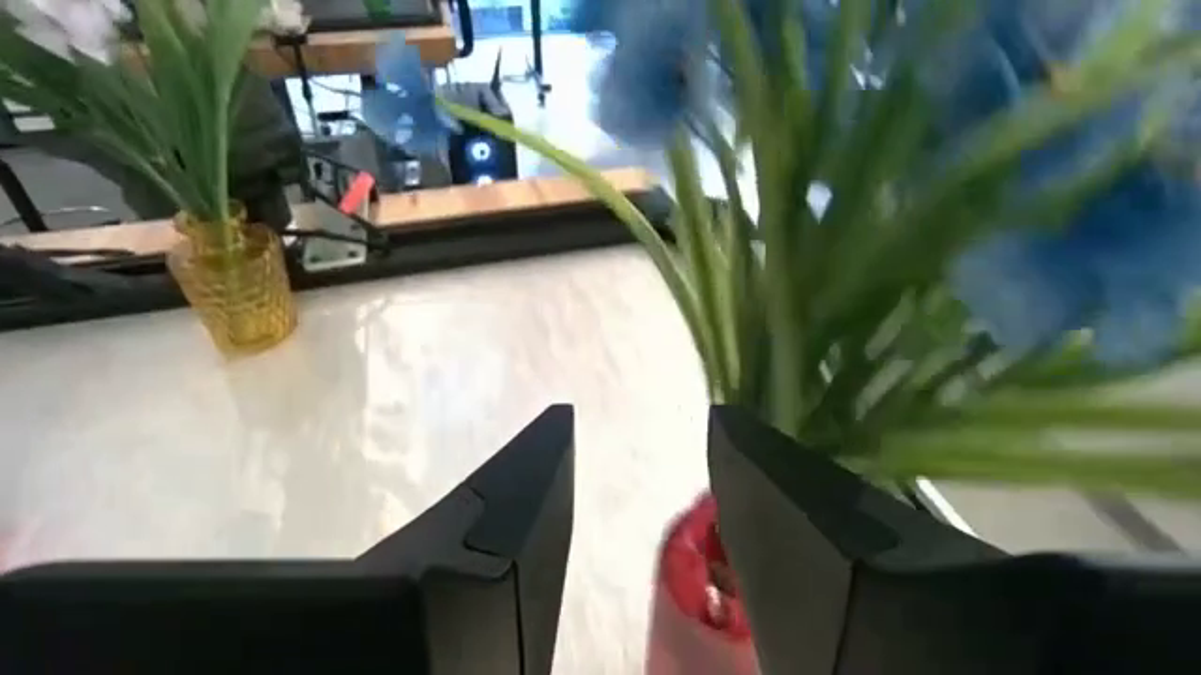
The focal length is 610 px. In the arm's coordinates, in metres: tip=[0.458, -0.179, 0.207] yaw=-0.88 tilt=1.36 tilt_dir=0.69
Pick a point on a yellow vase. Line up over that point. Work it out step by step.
Yellow vase: at (228, 269)
Spot straight below the gripper: below the image
Offset right in the image ~ -0.270 m
Offset up in the image ~ 0.295 m
Image right, in the arm's axes = (cos(yaw), sin(yaw)) = (cos(-0.88), sin(-0.88)) = (0.637, -0.771)
Image up, in the arm's axes = (-sin(yaw), cos(yaw)) = (0.771, 0.637)
Move = offset right * image right + offset up * image up = -0.270 * (0.637, -0.771) + 0.295 * (0.771, 0.637) = (0.055, 0.396) m
Goal = tip + move = (0.458, -0.179) + (0.055, 0.396) = (0.513, 0.217) m
Distance to move = sqrt(0.055**2 + 0.396**2) = 0.400 m
Lined up already (within 0.02 m)? 0.400 >= 0.02, so no
